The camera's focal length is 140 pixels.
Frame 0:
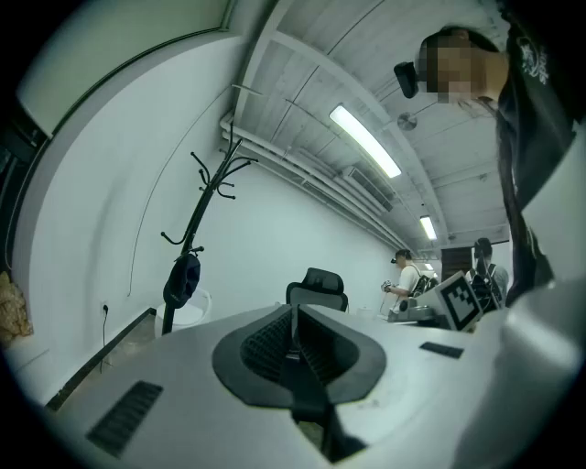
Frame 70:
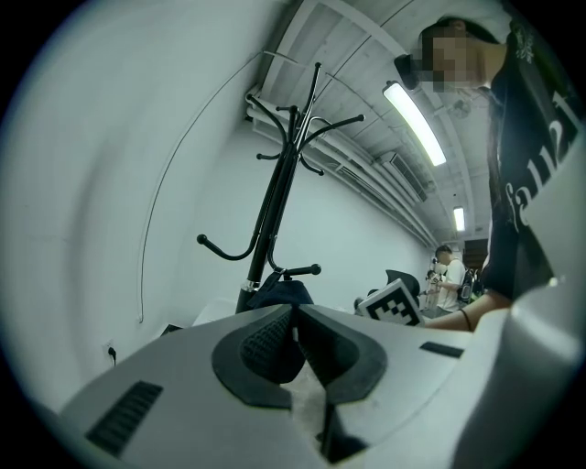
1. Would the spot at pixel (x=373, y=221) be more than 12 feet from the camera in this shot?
no
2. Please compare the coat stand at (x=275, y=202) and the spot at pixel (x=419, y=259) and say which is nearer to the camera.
That's the coat stand at (x=275, y=202).
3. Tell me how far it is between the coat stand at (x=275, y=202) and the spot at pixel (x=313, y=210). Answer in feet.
Around 5.0 feet.
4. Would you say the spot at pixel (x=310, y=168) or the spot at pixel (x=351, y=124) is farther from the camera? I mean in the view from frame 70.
The spot at pixel (x=351, y=124) sits farther back.
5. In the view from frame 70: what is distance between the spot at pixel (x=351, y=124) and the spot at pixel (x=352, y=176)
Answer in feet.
roughly 2.6 feet
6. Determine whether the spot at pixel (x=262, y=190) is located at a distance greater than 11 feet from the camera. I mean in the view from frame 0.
no
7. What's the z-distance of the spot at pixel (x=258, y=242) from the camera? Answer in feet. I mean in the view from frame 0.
Somewhere near 6.3 feet.
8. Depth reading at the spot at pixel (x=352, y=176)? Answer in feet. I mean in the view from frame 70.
It's 6.6 feet away.
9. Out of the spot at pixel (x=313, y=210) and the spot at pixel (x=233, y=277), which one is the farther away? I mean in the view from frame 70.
Farther: the spot at pixel (x=313, y=210)
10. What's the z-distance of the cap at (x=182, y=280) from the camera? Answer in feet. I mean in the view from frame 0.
It's roughly 1.6 feet from the lens.
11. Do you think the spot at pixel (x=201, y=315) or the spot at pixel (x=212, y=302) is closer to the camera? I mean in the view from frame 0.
Closer: the spot at pixel (x=201, y=315)
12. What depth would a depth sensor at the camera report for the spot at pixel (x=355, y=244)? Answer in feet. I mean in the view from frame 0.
It's about 9.4 feet away.
